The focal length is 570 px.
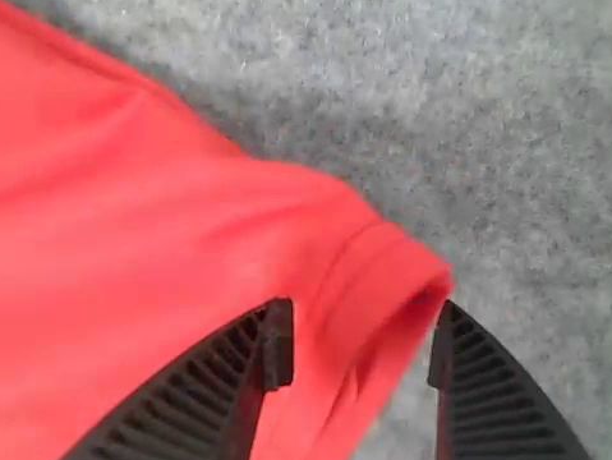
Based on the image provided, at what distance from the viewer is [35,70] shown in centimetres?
14.6

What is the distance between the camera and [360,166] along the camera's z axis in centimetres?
17.2

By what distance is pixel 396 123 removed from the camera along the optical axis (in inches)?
6.65

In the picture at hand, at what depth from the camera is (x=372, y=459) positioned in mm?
200

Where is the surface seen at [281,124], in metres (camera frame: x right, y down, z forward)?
(-0.007, -0.031, 0.169)

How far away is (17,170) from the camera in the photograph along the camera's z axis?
152mm

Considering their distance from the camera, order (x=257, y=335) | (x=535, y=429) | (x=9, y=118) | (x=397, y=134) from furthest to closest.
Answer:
(x=397, y=134)
(x=9, y=118)
(x=257, y=335)
(x=535, y=429)

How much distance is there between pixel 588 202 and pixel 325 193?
0.086 meters

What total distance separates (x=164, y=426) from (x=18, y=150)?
93 mm

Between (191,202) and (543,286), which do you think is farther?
(543,286)

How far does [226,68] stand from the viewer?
16.4 centimetres

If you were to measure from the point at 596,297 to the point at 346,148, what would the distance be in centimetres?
9.5

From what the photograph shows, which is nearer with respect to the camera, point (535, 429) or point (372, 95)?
point (535, 429)

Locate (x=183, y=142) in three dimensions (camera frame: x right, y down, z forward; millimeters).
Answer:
(-32, -23, 151)

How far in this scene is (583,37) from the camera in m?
0.163

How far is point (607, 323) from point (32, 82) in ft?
0.605

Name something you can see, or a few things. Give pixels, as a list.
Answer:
- red shirt (105,234)

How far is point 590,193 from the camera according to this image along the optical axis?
0.175 meters
